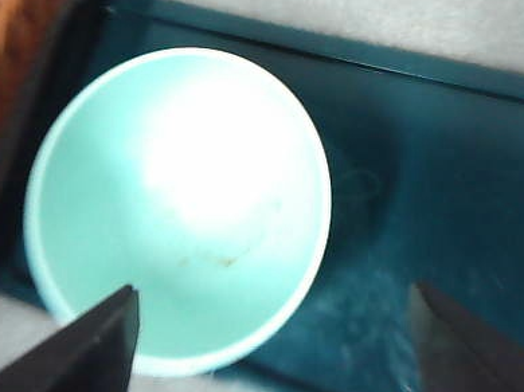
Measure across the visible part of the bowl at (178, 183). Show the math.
Real size ≈ 12.1 cm
Edges: (55, 123), (306, 292)
Size in the image = √((306 - 55)² + (292 - 123)²) = 303 px
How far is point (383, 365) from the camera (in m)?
0.251
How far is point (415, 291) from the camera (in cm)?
11.6
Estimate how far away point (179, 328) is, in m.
0.244
